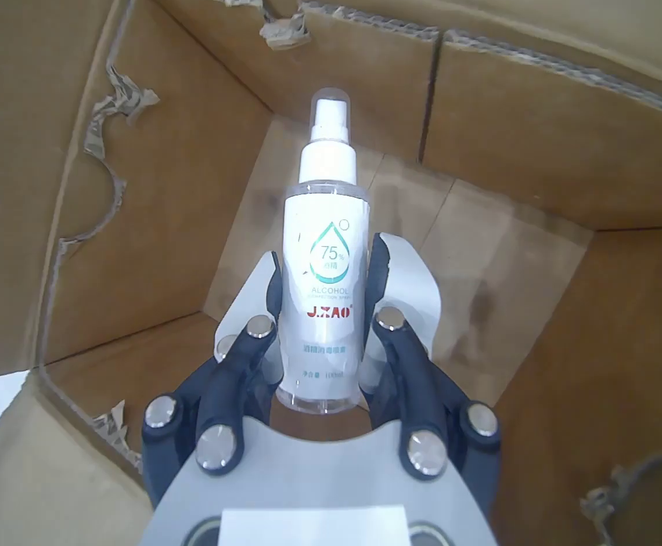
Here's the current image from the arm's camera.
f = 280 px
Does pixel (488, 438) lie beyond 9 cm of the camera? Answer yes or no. no
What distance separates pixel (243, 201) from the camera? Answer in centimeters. 27.9 cm
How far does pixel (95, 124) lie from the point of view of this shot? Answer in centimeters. 12.8 cm
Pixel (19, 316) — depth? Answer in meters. 0.137 m
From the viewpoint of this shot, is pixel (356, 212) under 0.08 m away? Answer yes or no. no
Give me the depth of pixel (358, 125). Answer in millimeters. 200 mm
